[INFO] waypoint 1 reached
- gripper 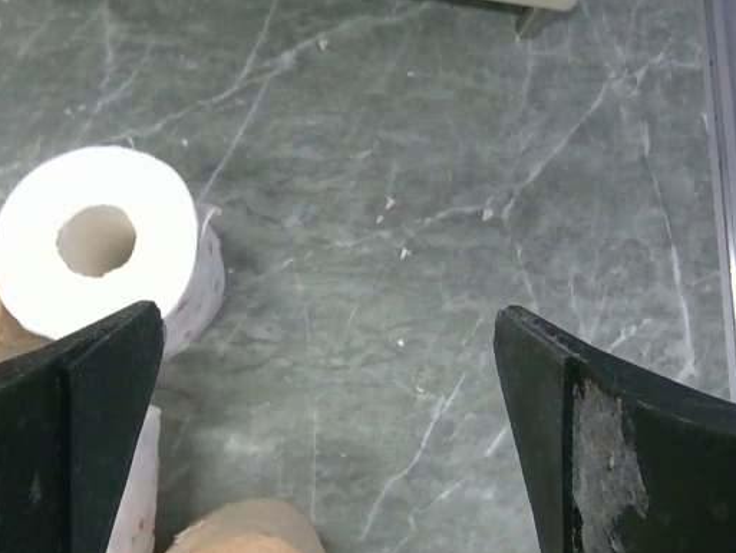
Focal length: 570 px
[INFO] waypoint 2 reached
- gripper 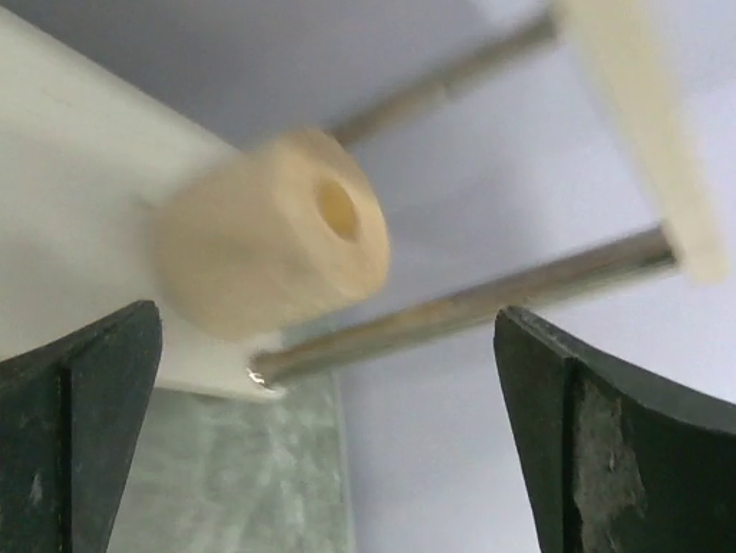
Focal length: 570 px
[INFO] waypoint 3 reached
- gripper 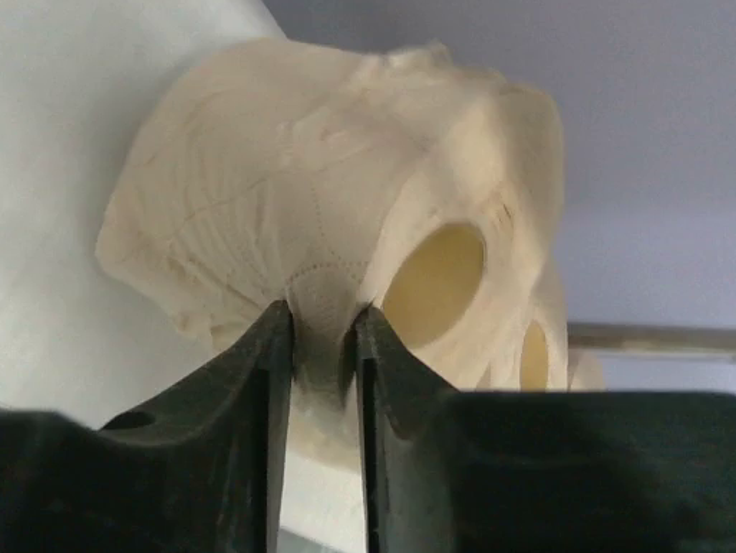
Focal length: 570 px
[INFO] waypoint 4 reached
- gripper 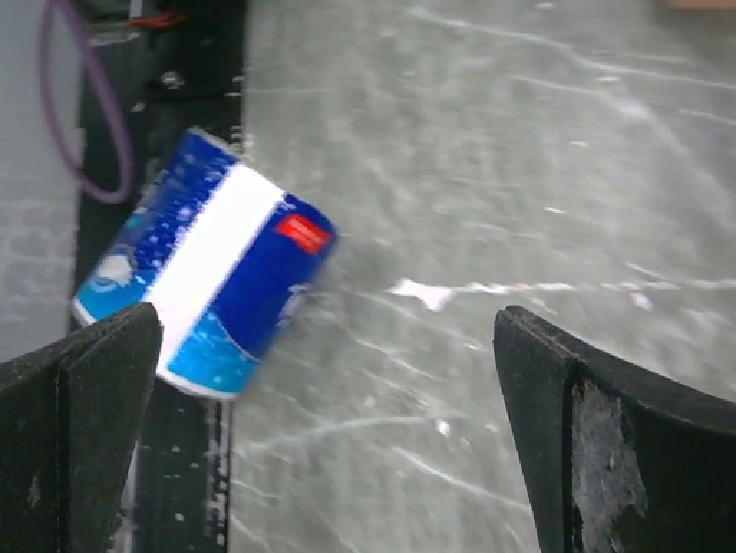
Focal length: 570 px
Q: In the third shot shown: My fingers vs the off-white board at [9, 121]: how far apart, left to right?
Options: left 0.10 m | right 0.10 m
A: left 0.10 m
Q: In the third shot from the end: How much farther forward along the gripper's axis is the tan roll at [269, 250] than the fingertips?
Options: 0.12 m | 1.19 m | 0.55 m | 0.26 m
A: 0.12 m
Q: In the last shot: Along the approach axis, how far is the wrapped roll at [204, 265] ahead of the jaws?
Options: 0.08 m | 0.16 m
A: 0.08 m
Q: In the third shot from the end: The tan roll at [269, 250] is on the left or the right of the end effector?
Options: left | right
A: left
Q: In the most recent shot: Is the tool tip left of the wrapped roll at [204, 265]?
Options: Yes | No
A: No
